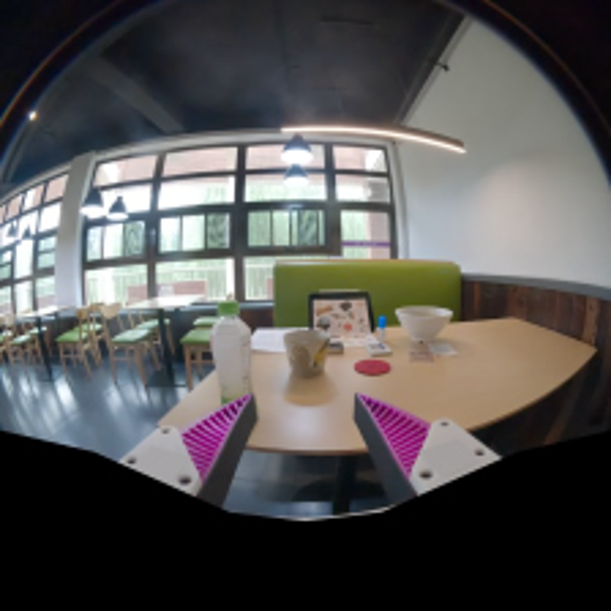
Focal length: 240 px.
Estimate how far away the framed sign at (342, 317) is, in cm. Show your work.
True size: about 23.2 cm
Edges: (309, 317), (369, 317)
Size in pixels = 369 - 309 = 60 px
Depth = focal length * true size / size in pixels = 240 * 23.2 / 60 = 92.8 cm
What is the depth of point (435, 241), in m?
2.352
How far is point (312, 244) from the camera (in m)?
3.381
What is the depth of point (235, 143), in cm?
296.2
